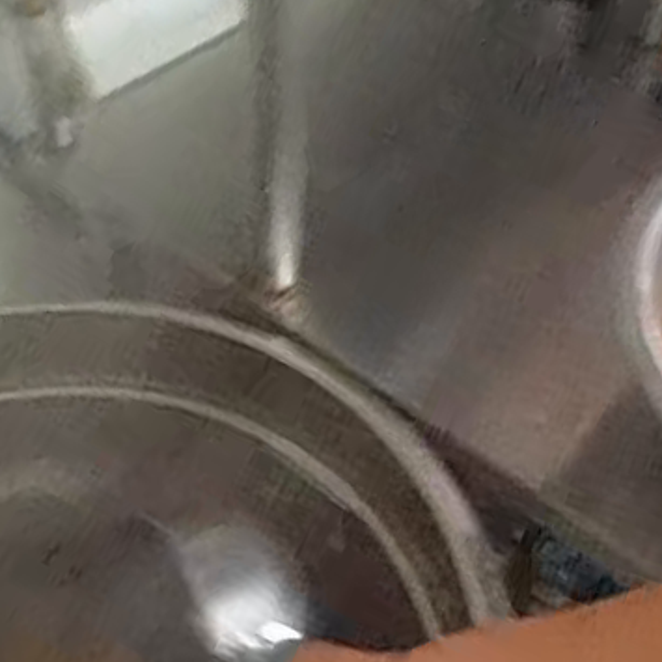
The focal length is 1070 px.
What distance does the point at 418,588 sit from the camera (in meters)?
0.684

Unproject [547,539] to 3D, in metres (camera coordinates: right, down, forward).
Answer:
(0.130, 0.123, 0.654)

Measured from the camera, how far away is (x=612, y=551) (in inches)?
25.40

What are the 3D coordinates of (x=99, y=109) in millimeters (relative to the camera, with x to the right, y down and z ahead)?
(-184, -178, 852)

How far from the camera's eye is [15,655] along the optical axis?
0.876 m

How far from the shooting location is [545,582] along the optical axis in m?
0.646

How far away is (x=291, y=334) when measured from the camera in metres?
0.747

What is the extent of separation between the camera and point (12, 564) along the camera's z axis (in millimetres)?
886

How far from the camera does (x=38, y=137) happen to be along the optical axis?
2.762ft

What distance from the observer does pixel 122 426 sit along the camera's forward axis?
79.5 cm

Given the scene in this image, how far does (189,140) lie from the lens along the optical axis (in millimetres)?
875

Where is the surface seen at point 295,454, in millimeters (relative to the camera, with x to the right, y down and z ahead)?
(-24, 84, 766)
